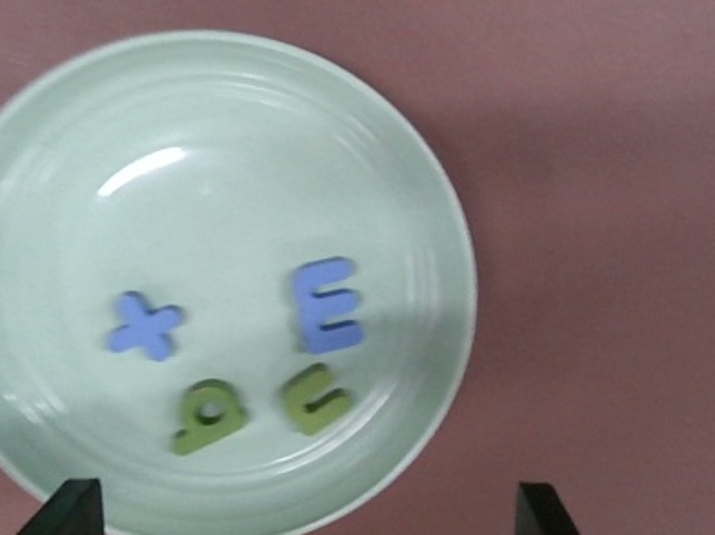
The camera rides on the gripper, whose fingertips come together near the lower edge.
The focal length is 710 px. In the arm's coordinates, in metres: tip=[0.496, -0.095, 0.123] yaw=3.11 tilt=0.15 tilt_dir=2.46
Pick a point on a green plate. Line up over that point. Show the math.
Green plate: at (204, 282)
Going straight down, the gripper lands at: (290, 350)
Error right in the picture ≈ -0.033 m
Error up in the picture ≈ 0.030 m
Picture right, in the arm's axes = (cos(yaw), sin(yaw)) = (cos(3.11), sin(3.11)) = (-1.000, 0.032)
Picture up, in the arm's axes = (-sin(yaw), cos(yaw)) = (-0.032, -1.000)
Move = error right · picture right + error up · picture up = -0.033 · (-1.000, 0.032) + 0.030 · (-0.032, -1.000) = (0.032, -0.031) m
New position = tip + move = (0.496, -0.095) + (0.032, -0.031) = (0.528, -0.126) m
Distance to move = √(0.032² + (-0.031)²) = 0.045 m
Lined up before moving (within 0.02 m)? 0.045 ≥ 0.02, so no
